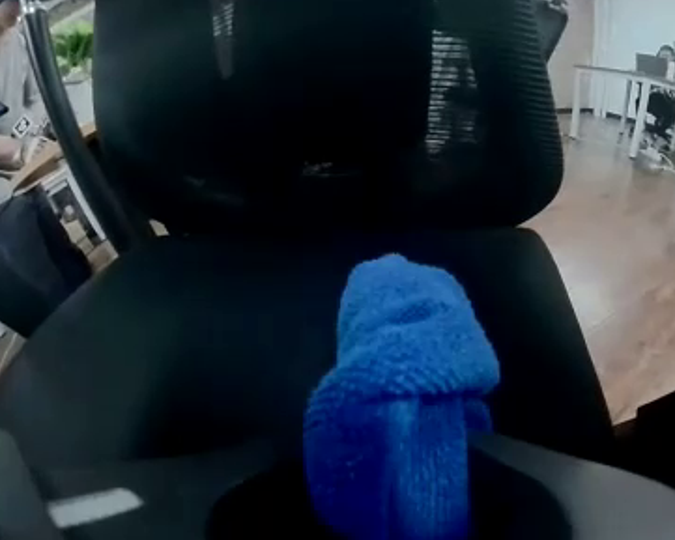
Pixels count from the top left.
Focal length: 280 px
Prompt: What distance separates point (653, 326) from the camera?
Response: 20.4 in

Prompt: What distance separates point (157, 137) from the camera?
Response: 10.2 in

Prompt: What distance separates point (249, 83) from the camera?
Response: 8.0 in

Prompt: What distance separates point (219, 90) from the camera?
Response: 8.4 in

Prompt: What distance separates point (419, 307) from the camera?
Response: 3.3 in

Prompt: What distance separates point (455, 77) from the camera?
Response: 6.2 in

